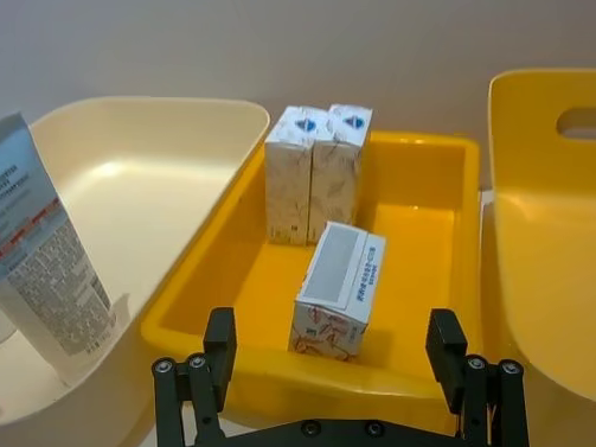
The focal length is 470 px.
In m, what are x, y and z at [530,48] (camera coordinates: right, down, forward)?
(0.180, -0.136, 0.359)

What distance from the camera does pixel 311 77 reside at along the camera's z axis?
42.7 centimetres

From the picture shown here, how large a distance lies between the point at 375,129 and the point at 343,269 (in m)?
0.245

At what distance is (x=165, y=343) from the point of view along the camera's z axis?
24.6 centimetres

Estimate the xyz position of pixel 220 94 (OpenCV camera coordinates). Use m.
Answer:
(-0.077, -0.128, 0.466)

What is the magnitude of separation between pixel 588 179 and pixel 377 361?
25.1 cm

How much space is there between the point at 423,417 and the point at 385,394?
2.7 centimetres

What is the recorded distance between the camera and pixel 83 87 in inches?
20.04

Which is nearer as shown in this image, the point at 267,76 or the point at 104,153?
the point at 267,76

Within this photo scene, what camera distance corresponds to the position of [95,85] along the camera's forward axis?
0.503 meters

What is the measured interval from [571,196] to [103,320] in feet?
1.282

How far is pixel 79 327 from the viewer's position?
0.280 metres

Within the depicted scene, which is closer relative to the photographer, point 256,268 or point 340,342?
point 340,342

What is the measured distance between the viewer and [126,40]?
45.9 cm

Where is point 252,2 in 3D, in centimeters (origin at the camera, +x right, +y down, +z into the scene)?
(-3.8, -18.9, 40.0)

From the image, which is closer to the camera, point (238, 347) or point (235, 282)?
point (238, 347)

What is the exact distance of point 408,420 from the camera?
225 millimetres

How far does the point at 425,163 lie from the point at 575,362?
0.612ft

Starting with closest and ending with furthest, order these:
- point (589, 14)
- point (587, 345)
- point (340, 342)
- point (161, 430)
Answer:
point (161, 430)
point (340, 342)
point (587, 345)
point (589, 14)

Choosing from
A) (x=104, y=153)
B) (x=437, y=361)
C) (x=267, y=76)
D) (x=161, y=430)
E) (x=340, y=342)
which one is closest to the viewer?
(x=161, y=430)

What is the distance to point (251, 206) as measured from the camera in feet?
1.217

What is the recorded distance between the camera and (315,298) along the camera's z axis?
216 millimetres

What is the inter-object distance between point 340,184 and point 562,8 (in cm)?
20.6
